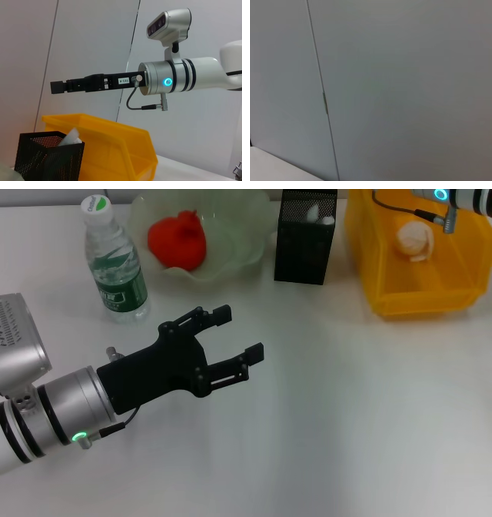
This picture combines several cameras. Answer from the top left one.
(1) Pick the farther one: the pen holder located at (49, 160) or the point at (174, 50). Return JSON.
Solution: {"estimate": "point at (174, 50)"}
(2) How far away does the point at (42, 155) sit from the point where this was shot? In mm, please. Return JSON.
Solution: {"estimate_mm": 314}
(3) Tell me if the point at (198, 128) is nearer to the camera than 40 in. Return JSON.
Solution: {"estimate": true}
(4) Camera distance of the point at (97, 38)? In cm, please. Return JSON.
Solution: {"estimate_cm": 66.6}
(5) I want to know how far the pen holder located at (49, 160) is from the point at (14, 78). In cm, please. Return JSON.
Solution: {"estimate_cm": 20.7}
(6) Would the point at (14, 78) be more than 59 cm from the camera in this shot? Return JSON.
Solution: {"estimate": false}
